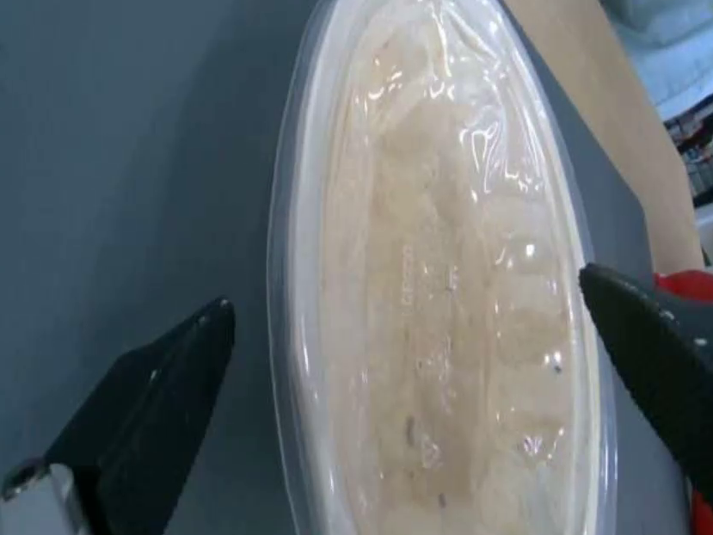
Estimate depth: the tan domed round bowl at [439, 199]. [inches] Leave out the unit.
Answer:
7.0
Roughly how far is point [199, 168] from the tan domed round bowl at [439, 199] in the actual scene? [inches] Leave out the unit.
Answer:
3.7
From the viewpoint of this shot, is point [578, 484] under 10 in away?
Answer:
yes
